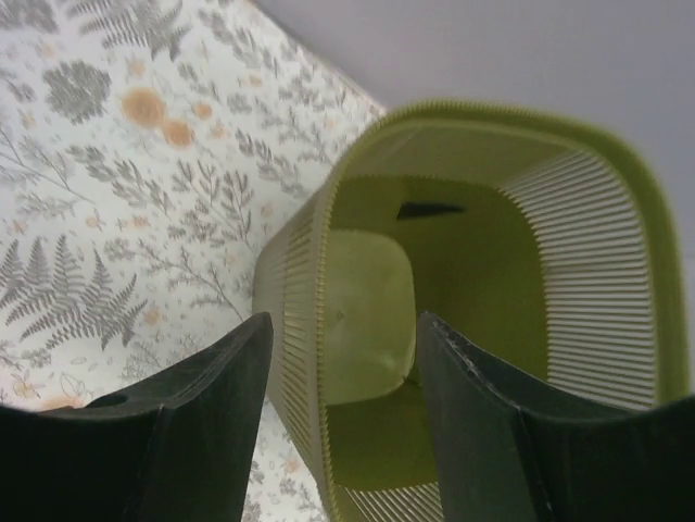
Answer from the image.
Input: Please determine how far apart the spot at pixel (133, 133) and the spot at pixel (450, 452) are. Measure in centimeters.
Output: approx 45 cm
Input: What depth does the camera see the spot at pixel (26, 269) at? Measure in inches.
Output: 15 in from the camera.
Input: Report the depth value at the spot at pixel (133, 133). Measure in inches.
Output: About 17 in from the camera.
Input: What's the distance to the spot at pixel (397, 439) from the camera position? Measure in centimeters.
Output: 37 cm from the camera.
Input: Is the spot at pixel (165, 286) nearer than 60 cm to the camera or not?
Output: Yep
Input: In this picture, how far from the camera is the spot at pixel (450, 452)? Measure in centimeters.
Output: The camera is 10 cm from the spot at pixel (450, 452).
